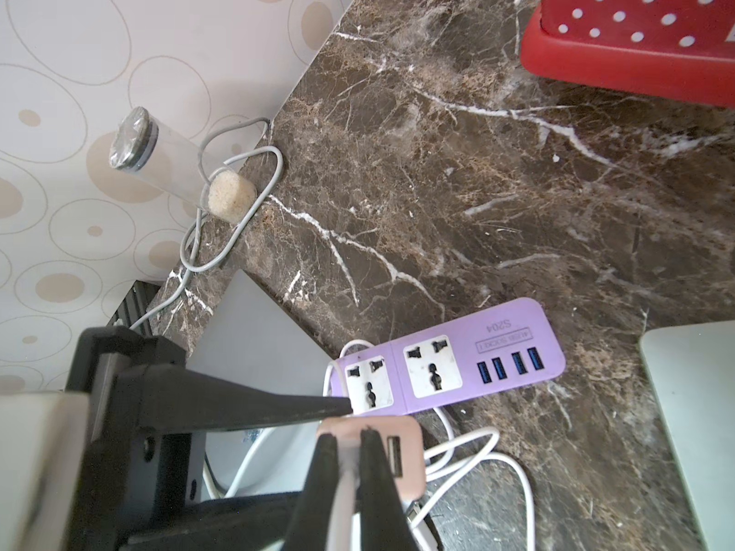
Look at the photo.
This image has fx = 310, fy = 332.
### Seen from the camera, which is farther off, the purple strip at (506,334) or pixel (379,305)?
Pixel (379,305).

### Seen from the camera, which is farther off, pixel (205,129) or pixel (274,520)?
Pixel (205,129).

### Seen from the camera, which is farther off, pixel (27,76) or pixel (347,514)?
Pixel (27,76).

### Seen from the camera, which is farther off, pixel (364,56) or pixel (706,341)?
Pixel (364,56).

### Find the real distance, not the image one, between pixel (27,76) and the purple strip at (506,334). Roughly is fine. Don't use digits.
Fifty-five centimetres.

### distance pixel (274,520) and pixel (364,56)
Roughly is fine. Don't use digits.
Forty-four centimetres.

